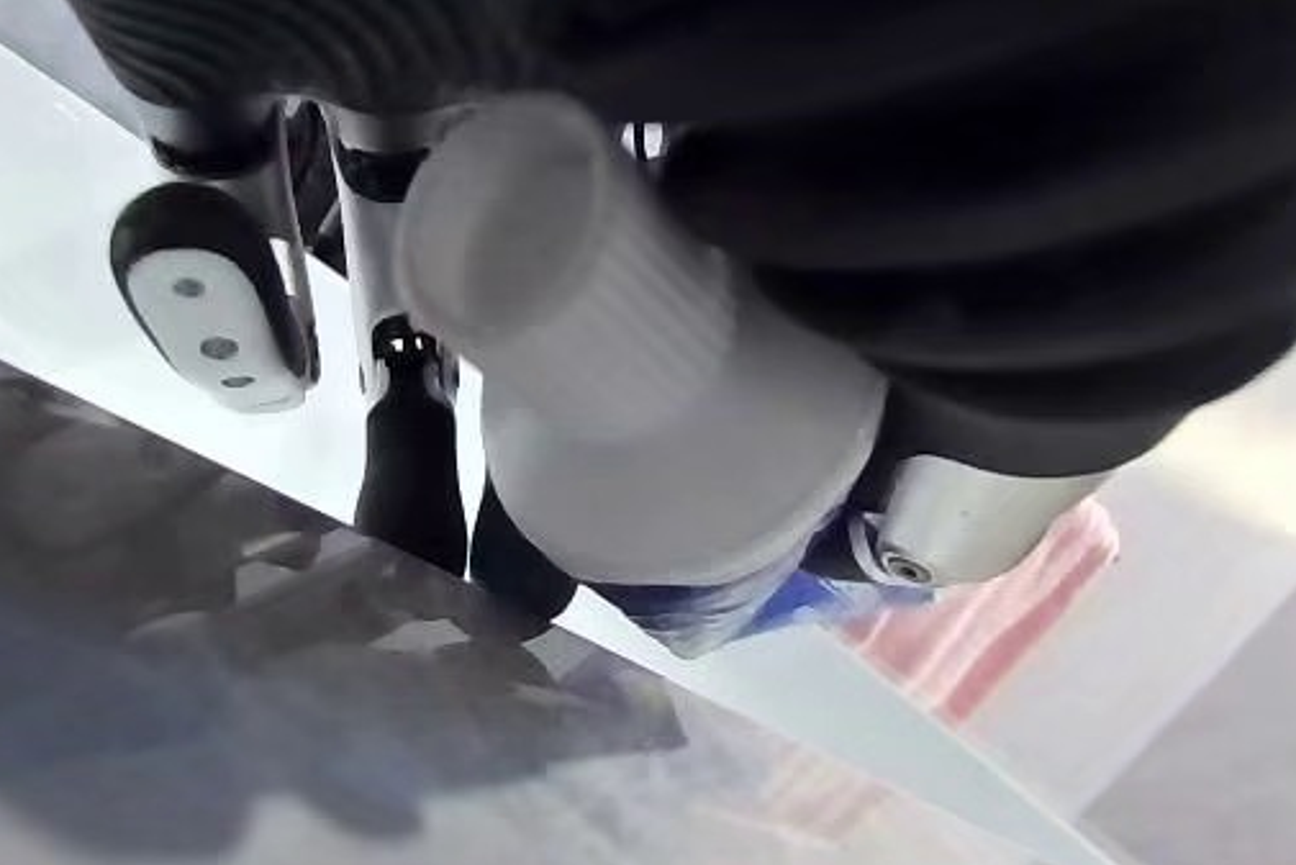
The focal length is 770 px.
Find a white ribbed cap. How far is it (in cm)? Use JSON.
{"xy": [542, 263], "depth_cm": 6.0}
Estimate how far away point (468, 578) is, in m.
0.11
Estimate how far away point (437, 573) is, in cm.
10.2
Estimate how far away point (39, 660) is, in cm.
6.7
